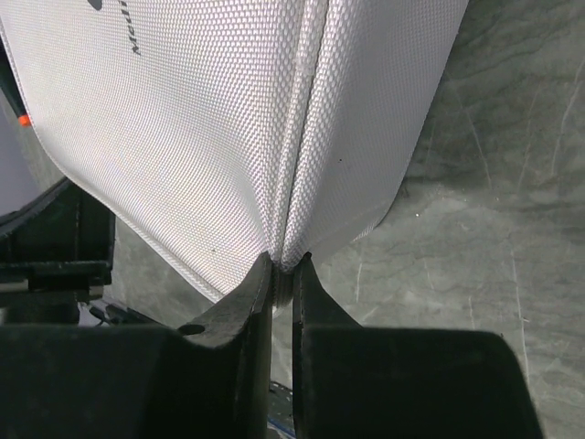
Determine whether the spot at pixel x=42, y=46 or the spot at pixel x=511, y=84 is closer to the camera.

the spot at pixel x=511, y=84

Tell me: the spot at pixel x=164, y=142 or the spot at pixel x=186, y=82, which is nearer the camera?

the spot at pixel x=186, y=82

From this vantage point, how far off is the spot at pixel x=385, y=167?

15.0 centimetres

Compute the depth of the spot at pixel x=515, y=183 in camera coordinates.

15.2 centimetres

